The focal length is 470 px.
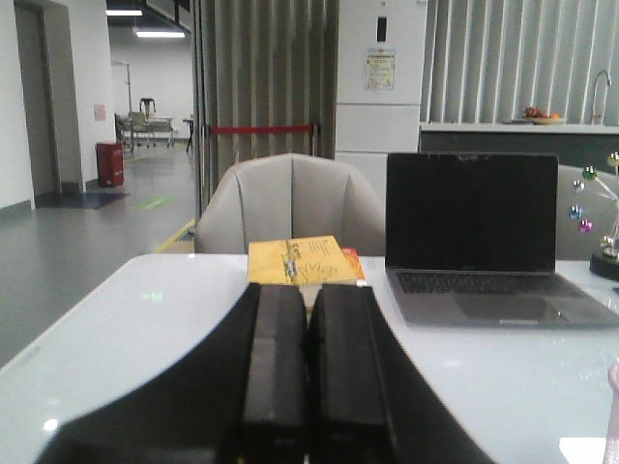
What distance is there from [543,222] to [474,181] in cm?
13.9

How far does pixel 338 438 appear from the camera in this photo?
0.231ft

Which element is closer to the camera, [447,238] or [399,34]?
[447,238]

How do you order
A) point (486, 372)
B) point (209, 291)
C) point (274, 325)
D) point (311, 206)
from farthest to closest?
point (311, 206) > point (209, 291) > point (486, 372) > point (274, 325)

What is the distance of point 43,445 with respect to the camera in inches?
16.02

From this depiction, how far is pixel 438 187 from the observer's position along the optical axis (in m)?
0.822

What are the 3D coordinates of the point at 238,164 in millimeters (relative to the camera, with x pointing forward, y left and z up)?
(1203, 183, 116)

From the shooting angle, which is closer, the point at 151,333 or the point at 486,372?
the point at 486,372

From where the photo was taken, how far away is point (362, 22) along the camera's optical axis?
9.931 feet

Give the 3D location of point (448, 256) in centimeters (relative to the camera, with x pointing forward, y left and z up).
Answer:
(82.8, -24.0, -8.0)

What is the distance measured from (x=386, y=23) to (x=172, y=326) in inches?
110.94

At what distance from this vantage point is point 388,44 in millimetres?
3046

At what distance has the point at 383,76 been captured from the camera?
10.149 feet

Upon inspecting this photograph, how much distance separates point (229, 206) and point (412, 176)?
473 mm

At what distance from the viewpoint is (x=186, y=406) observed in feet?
0.230

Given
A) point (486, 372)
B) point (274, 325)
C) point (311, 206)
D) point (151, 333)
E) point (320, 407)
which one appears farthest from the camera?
point (311, 206)

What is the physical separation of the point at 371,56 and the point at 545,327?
2.698 meters

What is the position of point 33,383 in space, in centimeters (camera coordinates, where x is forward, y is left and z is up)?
(49.4, 28.6, -17.9)

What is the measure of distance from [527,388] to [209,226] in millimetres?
739

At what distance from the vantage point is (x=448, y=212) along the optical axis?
825mm

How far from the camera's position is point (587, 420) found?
0.448 metres

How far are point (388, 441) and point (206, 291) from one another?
27.56 inches

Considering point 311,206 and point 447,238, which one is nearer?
point 447,238
